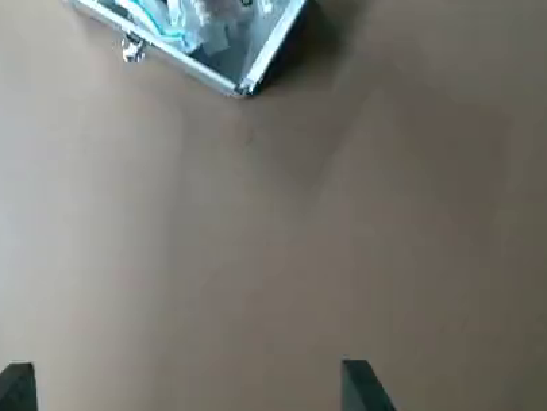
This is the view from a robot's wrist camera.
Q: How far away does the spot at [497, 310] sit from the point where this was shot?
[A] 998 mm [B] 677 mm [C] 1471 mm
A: B
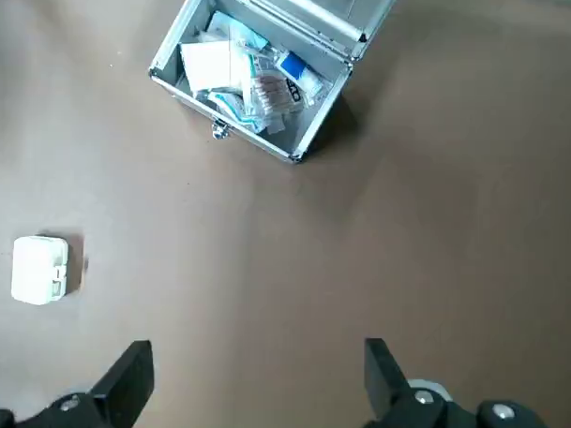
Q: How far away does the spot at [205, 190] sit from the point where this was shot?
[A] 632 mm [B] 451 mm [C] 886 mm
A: A
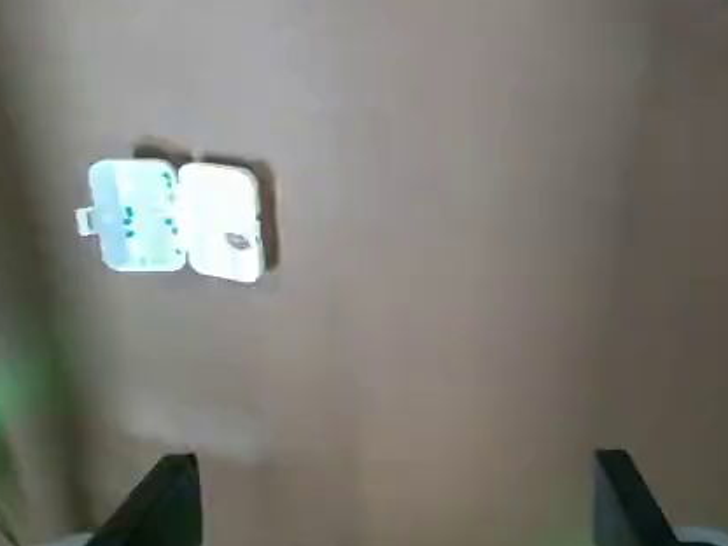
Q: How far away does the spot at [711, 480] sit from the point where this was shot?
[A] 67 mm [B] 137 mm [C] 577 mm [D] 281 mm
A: C
